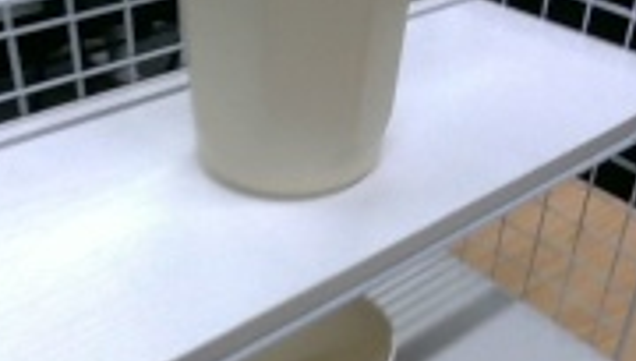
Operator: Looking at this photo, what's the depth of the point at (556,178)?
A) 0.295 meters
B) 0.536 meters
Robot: A) 0.295 meters
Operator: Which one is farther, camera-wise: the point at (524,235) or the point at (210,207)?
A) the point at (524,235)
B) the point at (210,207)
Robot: A) the point at (524,235)
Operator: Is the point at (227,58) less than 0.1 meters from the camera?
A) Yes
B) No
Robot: B) No
